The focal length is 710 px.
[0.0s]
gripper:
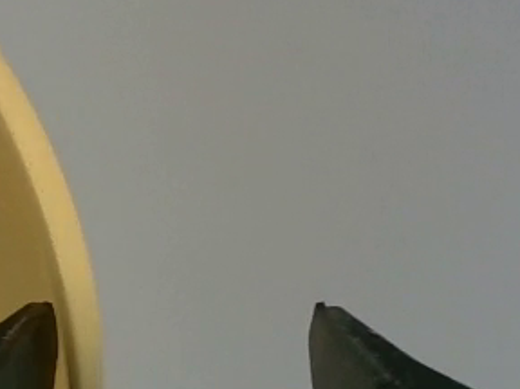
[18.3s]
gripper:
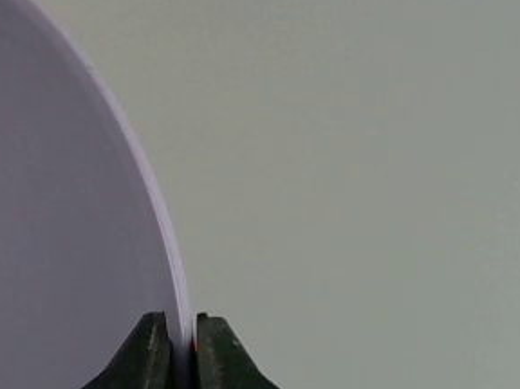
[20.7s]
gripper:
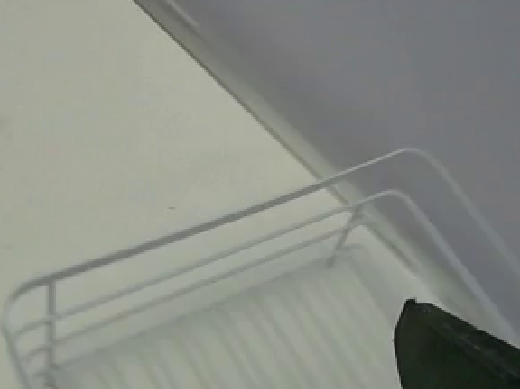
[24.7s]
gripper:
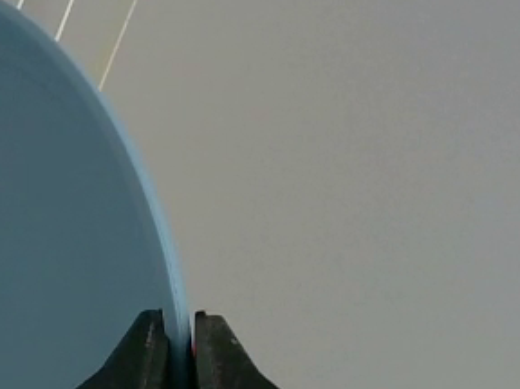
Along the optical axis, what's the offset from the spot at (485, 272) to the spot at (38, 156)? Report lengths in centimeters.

-34.2

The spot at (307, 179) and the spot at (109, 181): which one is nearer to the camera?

spot at (109, 181)

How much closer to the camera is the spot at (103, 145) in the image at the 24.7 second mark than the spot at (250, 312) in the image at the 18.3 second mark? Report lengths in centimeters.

36.3

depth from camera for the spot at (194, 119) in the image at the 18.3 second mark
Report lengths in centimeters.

43.6

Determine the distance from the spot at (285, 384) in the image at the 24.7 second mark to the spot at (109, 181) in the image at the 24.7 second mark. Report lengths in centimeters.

44.6

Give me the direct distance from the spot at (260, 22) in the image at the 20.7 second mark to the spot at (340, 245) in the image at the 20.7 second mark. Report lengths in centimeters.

20.6

